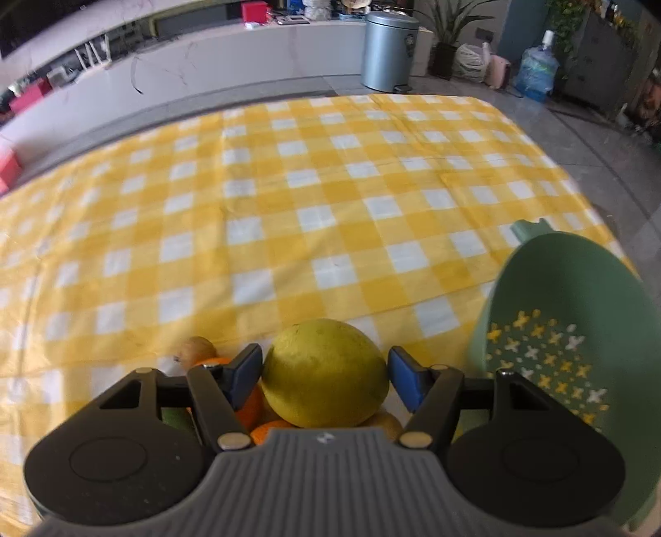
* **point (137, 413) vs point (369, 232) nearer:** Point (137, 413).
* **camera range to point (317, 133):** 13.2 inches.
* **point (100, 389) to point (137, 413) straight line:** 6.7 inches.
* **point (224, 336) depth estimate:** 8.0 inches.
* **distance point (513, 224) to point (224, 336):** 11.2 inches.
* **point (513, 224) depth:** 10.7 inches.
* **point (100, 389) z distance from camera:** 6.8 inches.
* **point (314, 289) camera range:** 8.9 inches.
